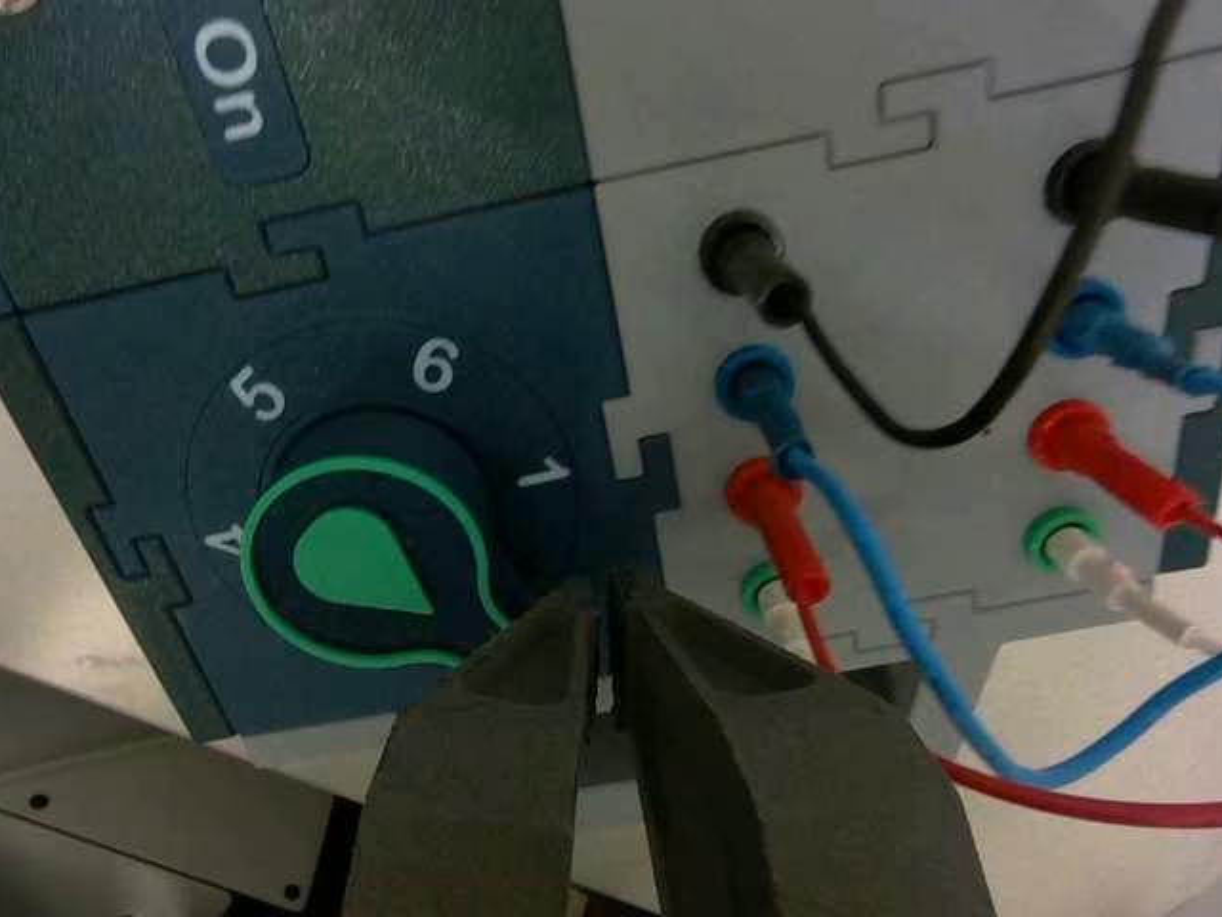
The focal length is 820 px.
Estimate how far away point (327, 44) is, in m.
0.12
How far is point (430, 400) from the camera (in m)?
0.15
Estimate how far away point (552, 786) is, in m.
0.07
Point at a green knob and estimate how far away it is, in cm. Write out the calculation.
Position in the image: (361, 564)
Edges: (295, 550), (409, 563)
Size in pixels = √((409 − 295)² + (563 − 550)²) = 115 px
Physical size ≈ 1.9 cm
Depth = focal length × physical size ÷ size in pixels = 820 × 1.9 ÷ 115 = 13.5 cm
